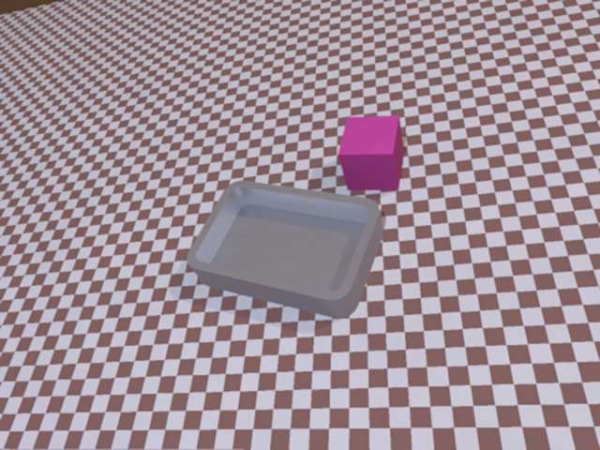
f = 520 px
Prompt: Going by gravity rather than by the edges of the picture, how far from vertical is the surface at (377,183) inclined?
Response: 0°.

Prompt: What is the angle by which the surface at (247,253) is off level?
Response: 0°.

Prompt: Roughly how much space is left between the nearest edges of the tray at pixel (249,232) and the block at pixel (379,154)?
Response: 2.0 centimeters.

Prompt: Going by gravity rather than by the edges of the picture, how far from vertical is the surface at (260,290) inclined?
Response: 0°.

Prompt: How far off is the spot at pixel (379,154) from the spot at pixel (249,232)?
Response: 9.8 centimeters.

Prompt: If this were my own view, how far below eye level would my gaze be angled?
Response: 50°.

